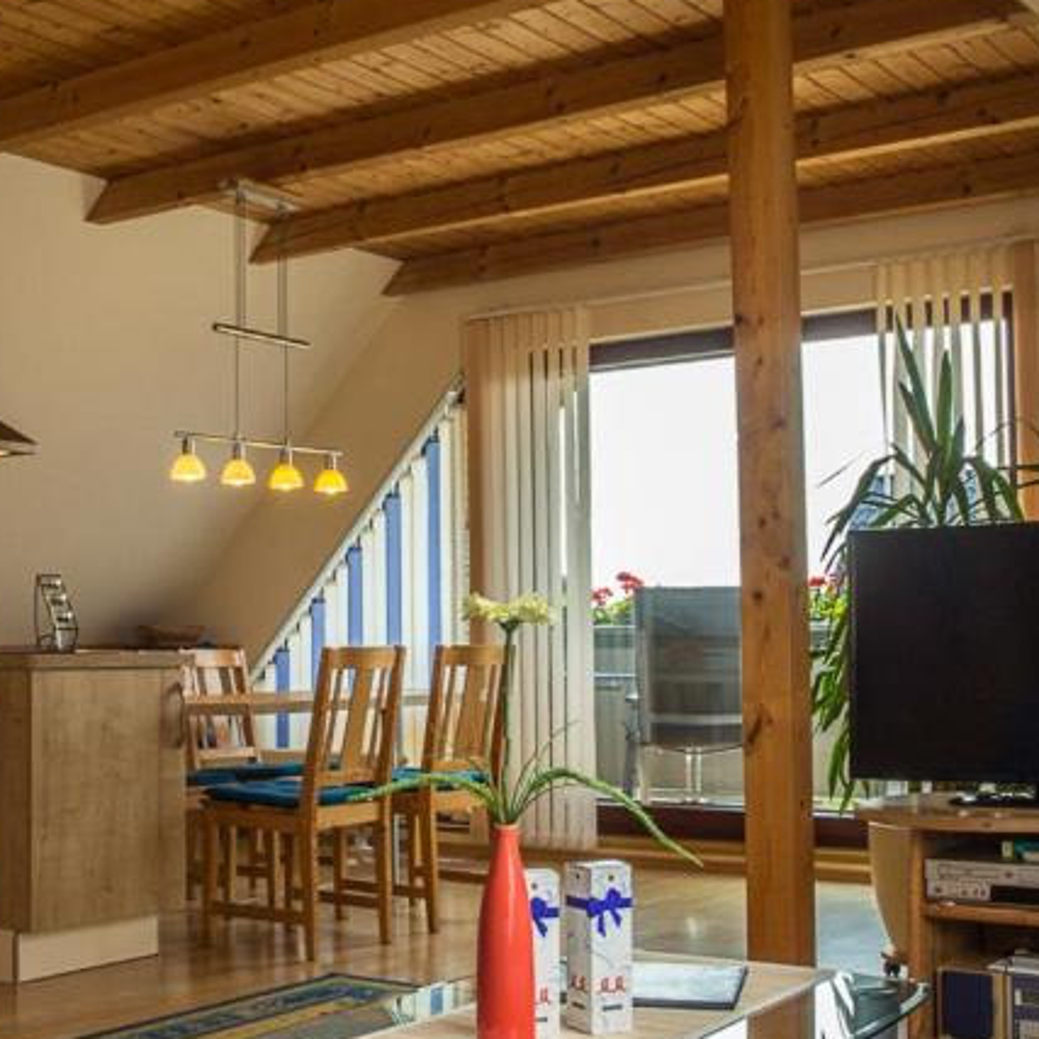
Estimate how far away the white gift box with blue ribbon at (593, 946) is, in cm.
226.4
